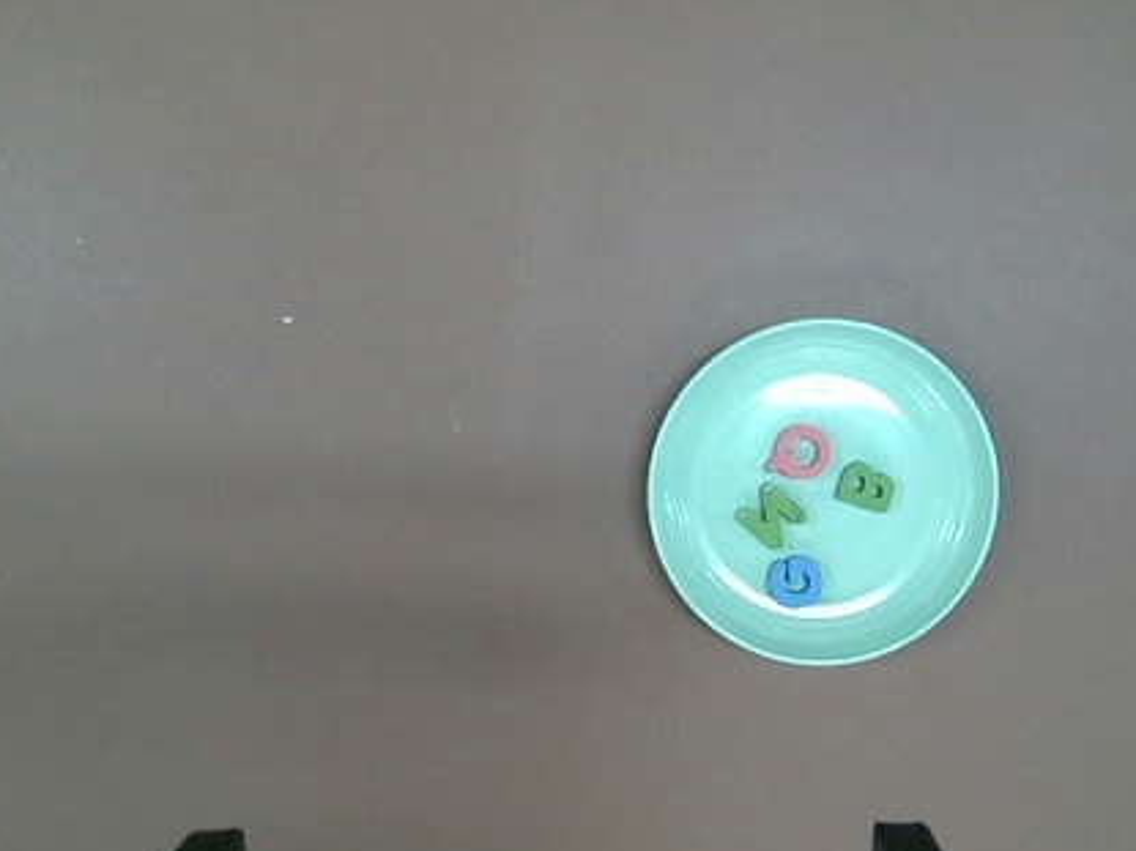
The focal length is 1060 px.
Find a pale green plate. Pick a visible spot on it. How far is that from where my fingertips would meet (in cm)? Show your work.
Where the fingertips would meet: at (560, 844), depth ≈ 16.4 cm
Pale green plate: at (822, 466), depth ≈ 61.7 cm
Forward = object depth − fingertip depth = 61.7 − 16.4 = 45.3 cm
Right of the fingertips ≈ 12.3 cm
Down from the fingertips ≈ -5.5 cm
Total distance = √(forward² + right² + down²) = √(45.3² + 12.3² + (-5.5)²) = 47.3 cm
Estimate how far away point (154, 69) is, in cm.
61.5
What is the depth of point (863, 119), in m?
0.603
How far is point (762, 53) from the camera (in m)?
0.602
